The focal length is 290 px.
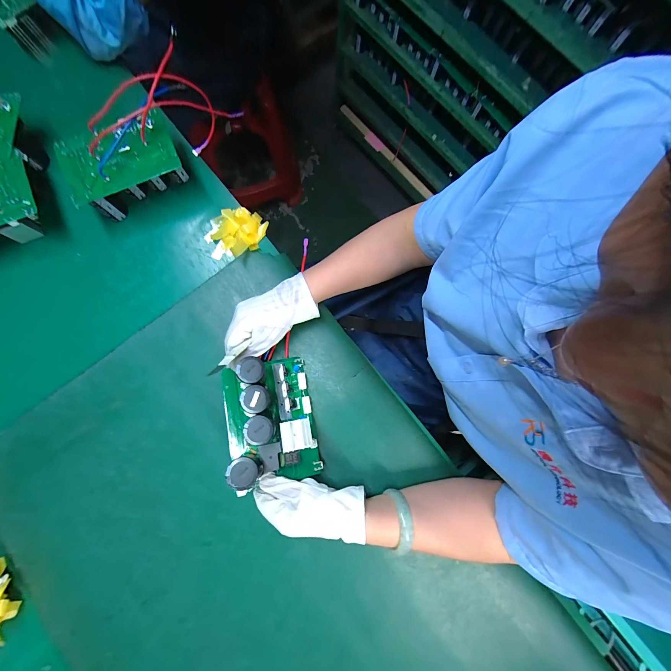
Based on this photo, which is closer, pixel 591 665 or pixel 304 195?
pixel 591 665

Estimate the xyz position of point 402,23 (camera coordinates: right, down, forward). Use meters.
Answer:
(0.188, -0.881, 0.816)

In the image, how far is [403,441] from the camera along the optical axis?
0.414 m

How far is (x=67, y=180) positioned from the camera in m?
0.406

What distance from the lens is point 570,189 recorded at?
0.211 metres

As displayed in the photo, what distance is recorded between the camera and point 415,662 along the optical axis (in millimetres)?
368

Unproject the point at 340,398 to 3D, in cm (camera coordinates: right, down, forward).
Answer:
(0.7, 9.3, 42.3)

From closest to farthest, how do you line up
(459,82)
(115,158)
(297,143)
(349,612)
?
1. (349,612)
2. (115,158)
3. (459,82)
4. (297,143)

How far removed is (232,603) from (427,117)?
1275 millimetres

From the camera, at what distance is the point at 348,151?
1.224m

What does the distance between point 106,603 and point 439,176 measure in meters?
1.331

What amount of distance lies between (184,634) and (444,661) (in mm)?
335

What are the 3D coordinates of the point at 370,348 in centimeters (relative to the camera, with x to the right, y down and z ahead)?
(6.0, 2.2, 50.0)

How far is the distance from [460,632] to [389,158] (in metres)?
1.388

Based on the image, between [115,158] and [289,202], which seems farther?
[289,202]

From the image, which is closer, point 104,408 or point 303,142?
point 104,408

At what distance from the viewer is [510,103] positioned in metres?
0.743

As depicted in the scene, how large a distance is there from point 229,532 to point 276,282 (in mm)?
353

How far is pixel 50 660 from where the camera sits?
0.357m

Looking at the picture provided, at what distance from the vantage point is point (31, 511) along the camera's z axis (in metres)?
0.388

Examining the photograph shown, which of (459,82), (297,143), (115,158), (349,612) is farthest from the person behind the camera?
(297,143)

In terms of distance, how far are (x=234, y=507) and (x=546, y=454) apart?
14.60 inches

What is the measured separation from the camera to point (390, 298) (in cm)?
51.1
